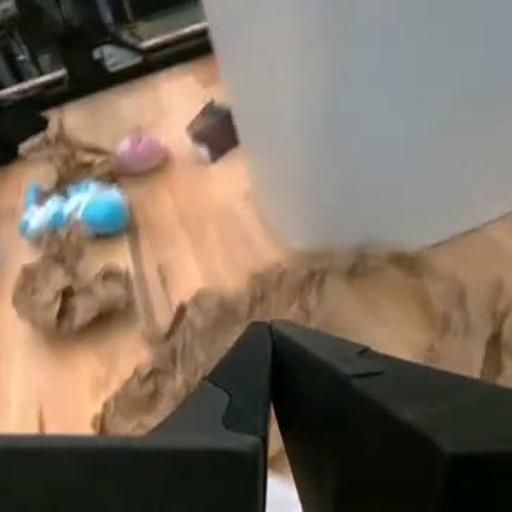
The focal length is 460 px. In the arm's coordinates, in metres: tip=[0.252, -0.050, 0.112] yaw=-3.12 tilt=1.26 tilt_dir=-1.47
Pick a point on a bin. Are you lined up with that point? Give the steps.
Bin: at (393, 135)
Going straight down, the gripper lands: below the image
Offset right in the image ≈ 0.068 m
Offset up in the image ≈ 0.139 m
Image right, in the arm's axes = (cos(yaw), sin(yaw)) = (cos(-3.12), sin(-3.12)) = (-1.000, -0.022)
Image up, in the arm's axes = (-sin(yaw), cos(yaw)) = (0.022, -1.000)
Move = offset right × image right + offset up × image up = 0.068 × (-1.000, -0.022) + 0.139 × (0.022, -1.000) = (-0.065, -0.140) m
New position = tip + move = (0.252, -0.050) + (-0.065, -0.140) = (0.187, -0.190) m
Length of the move = √((-0.065)² + (-0.140)²) = 0.154 m
Lined up (within 0.02 m)? 0.154 ≥ 0.02, so no
